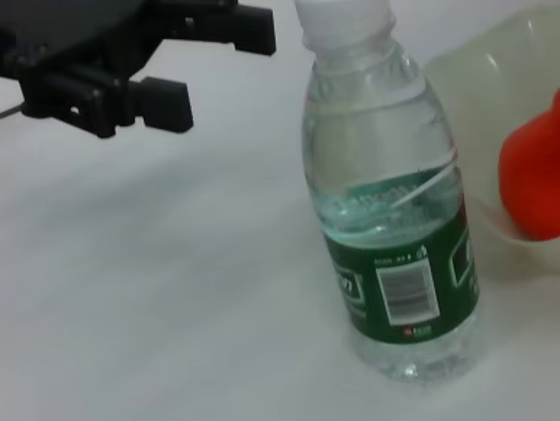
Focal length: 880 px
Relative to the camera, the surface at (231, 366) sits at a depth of 0.417 m.
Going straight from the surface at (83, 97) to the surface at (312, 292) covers 0.147 m.
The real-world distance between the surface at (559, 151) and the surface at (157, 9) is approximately 0.201 m.
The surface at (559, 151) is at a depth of 0.397 m.
